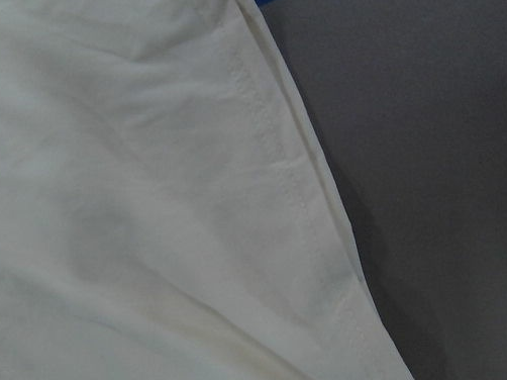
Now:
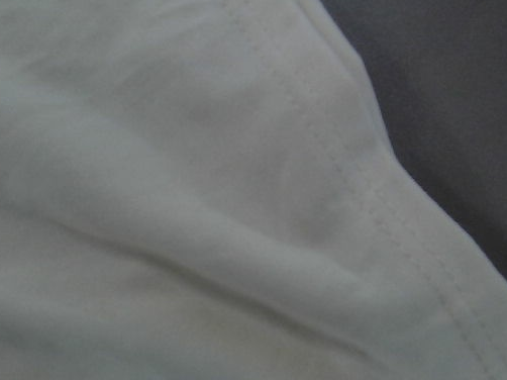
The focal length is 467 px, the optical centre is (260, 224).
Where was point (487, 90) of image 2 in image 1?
[429, 254]
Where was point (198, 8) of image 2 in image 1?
[263, 174]
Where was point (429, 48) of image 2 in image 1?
[399, 220]
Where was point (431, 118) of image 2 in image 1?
[391, 263]
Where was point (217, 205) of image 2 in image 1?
[254, 291]
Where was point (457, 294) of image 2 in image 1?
[377, 372]
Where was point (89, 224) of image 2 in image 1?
[184, 285]
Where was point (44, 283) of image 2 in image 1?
[156, 312]
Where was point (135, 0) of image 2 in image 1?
[228, 162]
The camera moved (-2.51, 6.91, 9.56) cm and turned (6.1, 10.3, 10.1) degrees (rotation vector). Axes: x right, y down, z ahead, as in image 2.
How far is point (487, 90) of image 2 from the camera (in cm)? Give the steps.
Match in image 1: (429, 254)
Lens distortion: small
Corrected for the turn = (429, 254) rotated by (-6.1, -10.3, -10.1) degrees = (347, 280)
Parallax in y = 280 - 90 = 190 px
Pixels from centre = 280 - 224 = 56 px
Depth = (focal length * move down - pixels from centre * move ahead) / parallax = (467 * 6.91 - 56 * 9.56) / 190 = (3226.97 - 535.36) / 190 = 2691.61 / 190 = 14.2 cm
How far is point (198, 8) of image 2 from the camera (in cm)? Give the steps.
Match in image 1: (263, 174)
Lens distortion: small
Corrected for the turn = (263, 174) rotated by (-6.1, -10.3, -10.1) degrees = (174, 231)
Parallax in y = 231 - 8 = 223 px
Pixels from centre = 231 - 224 = 7 px
Depth = (focal length * move down - pixels from centre * move ahead) / parallax = (467 * 6.91 - 7 * 9.56) / 223 = (3226.97 - 66.92) / 223 = 3160.05 / 223 = 14.2 cm
